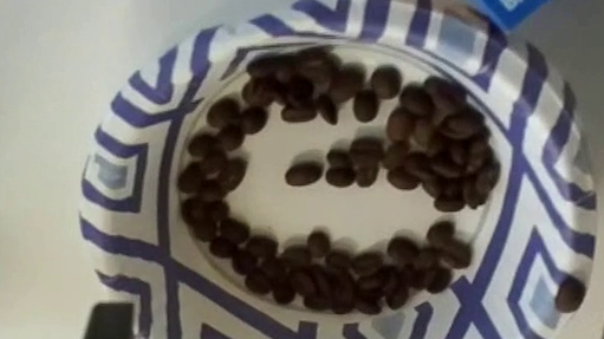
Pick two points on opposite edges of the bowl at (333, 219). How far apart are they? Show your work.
Physical size: about 13.6 cm
Endpoints: (110, 297), (580, 135)
Size in the image = sqrt((580 - 110)^2 + (297 - 135)^2) = 497 px
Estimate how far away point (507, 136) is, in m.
0.236
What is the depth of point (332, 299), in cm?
28.9
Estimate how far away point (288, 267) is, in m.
0.288
